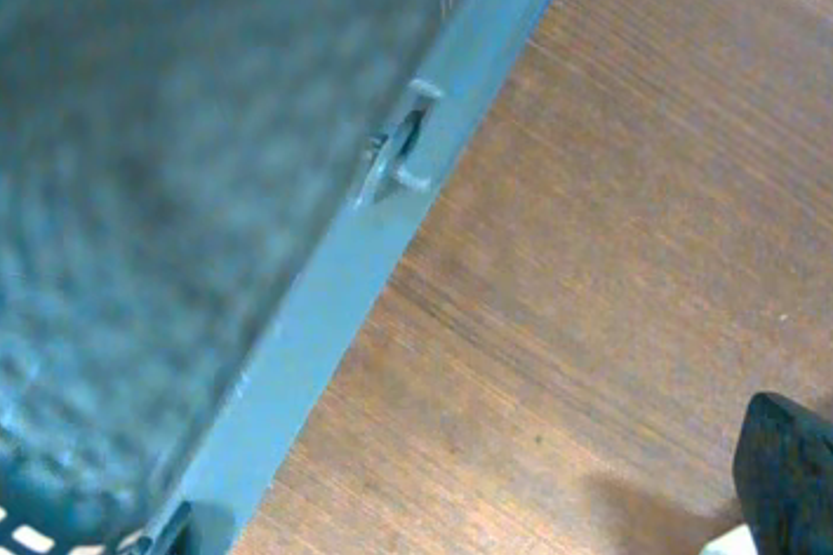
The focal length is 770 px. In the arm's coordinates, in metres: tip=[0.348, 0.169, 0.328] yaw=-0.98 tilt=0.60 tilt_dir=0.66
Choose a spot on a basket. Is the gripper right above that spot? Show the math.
Basket: at (74, 5)
Spot straight below the gripper: (393, 318)
Offset right in the image ≈ -0.178 m
Offset up in the image ≈ 0.171 m
Image right, in the arm's axes = (cos(yaw), sin(yaw)) = (cos(-0.98), sin(-0.98)) = (0.557, -0.830)
Image up, in the arm's axes = (-sin(yaw), cos(yaw)) = (0.830, 0.557)
Move = offset right * image right + offset up * image up = -0.178 * (0.557, -0.830) + 0.171 * (0.830, 0.557) = (0.043, 0.243) m
Target = tip + move = (0.348, 0.169) + (0.043, 0.243) = (0.391, 0.412) m
Length of the move = sqrt(0.043^2 + 0.243^2) = 0.247 m
Lined up (within 0.02 m)? 0.247 >= 0.02, so no
